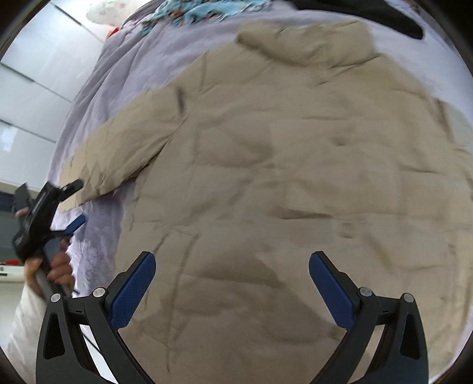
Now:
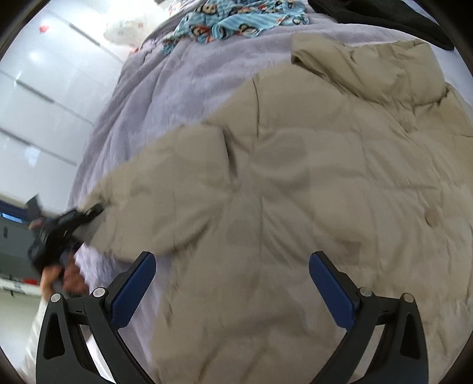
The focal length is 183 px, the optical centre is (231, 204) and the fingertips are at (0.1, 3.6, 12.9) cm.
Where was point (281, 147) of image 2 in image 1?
[215, 95]
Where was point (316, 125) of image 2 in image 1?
[240, 80]
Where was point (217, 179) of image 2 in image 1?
[169, 118]
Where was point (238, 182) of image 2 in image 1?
[184, 119]
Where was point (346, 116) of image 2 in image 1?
[268, 75]
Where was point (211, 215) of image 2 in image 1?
[165, 141]
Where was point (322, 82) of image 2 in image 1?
[252, 53]
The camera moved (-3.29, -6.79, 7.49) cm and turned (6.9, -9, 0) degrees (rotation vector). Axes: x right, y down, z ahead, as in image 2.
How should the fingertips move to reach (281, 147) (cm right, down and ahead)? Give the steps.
In image 1: (215, 95)
Lens distortion: too large to triangulate
Estimated depth: about 15.2 cm
Right of the camera: about 4.4 cm
Down from the camera: about -5.0 cm
Offset = (right, down, depth) - fingertips = (4.4, -5.0, 15.2) - (0.1, 3.6, 12.9) = (4.3, -8.6, 2.3) cm
Would closing now pinch that exact spot? no
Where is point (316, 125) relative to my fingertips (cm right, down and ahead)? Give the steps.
In image 1: (240, 80)
Lens distortion: too large to triangulate
Estimated depth: about 14.1 cm
Right of the camera: about 7.7 cm
Down from the camera: about -7.1 cm
Offset = (right, down, depth) - fingertips = (7.7, -7.1, 14.1) - (0.1, 3.6, 12.9) = (7.6, -10.7, 1.2) cm
Would closing now pinch that exact spot? no
